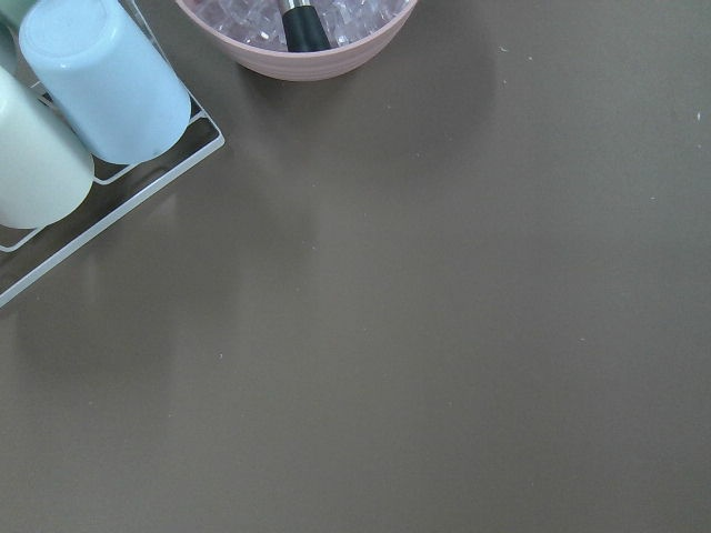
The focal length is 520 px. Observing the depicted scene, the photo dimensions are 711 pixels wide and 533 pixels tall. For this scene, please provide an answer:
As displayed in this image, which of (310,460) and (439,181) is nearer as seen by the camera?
(310,460)

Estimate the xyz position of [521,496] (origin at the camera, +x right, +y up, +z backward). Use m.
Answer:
(0.126, -0.173, -0.392)

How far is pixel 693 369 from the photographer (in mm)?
413

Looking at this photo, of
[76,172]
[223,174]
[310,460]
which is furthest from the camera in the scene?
[223,174]

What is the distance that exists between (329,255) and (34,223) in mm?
202

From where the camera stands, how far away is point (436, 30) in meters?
0.452

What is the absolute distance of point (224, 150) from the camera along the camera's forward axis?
425mm

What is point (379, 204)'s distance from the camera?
424 millimetres

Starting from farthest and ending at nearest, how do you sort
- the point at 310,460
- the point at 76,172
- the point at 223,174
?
the point at 223,174, the point at 310,460, the point at 76,172

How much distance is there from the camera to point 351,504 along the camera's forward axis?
1.265ft

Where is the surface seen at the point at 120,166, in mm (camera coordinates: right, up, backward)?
(-188, 83, -413)

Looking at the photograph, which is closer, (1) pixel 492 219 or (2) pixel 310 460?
(2) pixel 310 460

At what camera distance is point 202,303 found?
404 millimetres

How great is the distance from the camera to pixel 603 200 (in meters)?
0.433

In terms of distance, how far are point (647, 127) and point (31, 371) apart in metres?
0.539

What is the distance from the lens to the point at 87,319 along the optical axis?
398 mm

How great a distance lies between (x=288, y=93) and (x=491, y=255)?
0.217 m

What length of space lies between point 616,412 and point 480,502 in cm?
12.8

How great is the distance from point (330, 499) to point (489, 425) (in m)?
0.133

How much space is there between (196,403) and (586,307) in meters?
0.316

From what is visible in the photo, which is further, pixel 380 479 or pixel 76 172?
pixel 380 479

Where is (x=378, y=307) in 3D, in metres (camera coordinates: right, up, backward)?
(0.018, -0.030, -0.410)

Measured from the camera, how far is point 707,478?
40.0 centimetres
